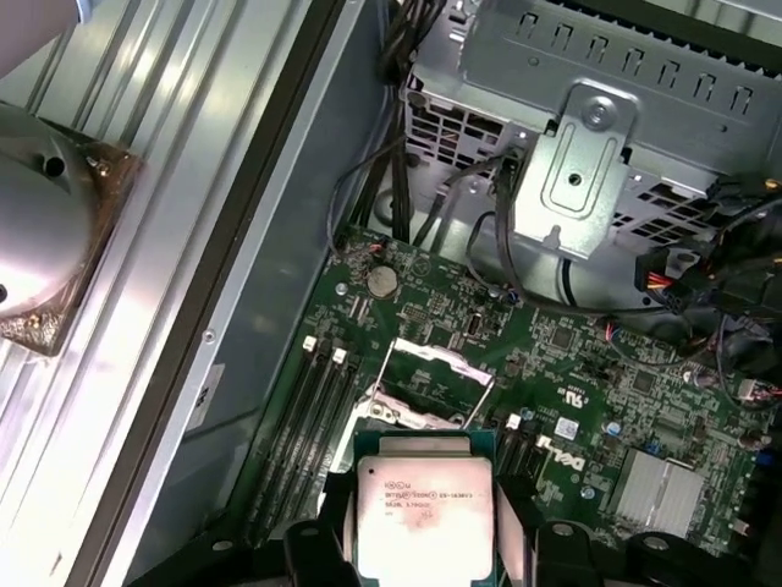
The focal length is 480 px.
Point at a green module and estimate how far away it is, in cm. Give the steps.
Position in the image: (628, 449)
Edges: (280, 374), (730, 541)
Size in pixels = √((730 - 280)² + (541 - 374)²) = 480 px
Real size ≈ 30.3 cm
Depth = focal length · real size / size in pixels = 480 · 30.3 / 480 = 30.3 cm
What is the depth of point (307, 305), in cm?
32.1
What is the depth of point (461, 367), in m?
0.313
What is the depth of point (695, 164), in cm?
23.9
